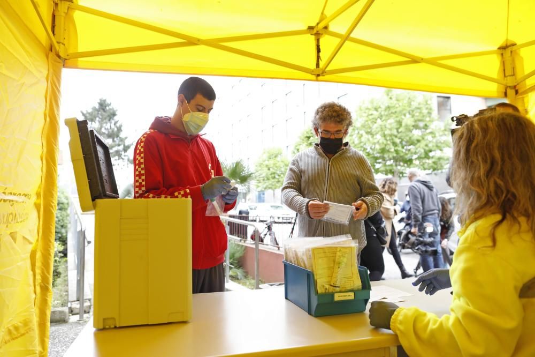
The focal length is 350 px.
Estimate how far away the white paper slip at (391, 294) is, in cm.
156.3
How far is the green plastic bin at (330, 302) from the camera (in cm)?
129.5
